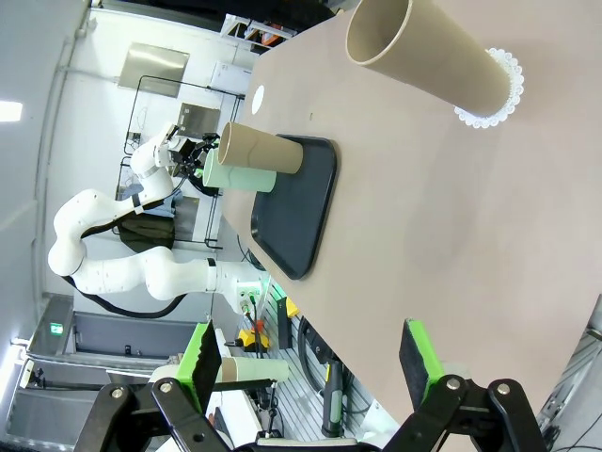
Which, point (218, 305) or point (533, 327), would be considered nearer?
point (533, 327)

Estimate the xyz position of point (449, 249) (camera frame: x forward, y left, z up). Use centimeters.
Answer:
(34.3, -15.7, -1.4)

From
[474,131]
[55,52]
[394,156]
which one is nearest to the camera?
[474,131]

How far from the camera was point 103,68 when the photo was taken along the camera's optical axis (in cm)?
330.4

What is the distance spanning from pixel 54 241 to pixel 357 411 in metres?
4.41

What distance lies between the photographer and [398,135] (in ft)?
1.42

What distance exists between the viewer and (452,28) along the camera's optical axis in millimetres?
219

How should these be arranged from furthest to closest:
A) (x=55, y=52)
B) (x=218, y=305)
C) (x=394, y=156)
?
(x=218, y=305) → (x=55, y=52) → (x=394, y=156)

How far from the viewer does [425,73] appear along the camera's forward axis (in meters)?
0.25

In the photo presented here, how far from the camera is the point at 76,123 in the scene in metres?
3.34

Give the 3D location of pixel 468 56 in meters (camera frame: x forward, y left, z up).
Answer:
(0.238, -0.141, 0.152)

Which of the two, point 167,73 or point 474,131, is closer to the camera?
point 474,131

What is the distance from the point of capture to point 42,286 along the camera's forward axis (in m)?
3.63

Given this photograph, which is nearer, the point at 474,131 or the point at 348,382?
the point at 474,131

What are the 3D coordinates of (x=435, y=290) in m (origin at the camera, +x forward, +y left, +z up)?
(0.352, -0.146, -0.060)

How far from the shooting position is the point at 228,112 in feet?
13.65

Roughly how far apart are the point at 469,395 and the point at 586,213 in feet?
0.74

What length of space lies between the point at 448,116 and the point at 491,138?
72 millimetres

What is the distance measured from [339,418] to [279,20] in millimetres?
2566

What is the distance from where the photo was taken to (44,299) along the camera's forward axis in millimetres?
3694

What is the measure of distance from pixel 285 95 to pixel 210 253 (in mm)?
4044

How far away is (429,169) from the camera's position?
14.96 inches

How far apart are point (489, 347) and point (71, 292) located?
16.411 ft
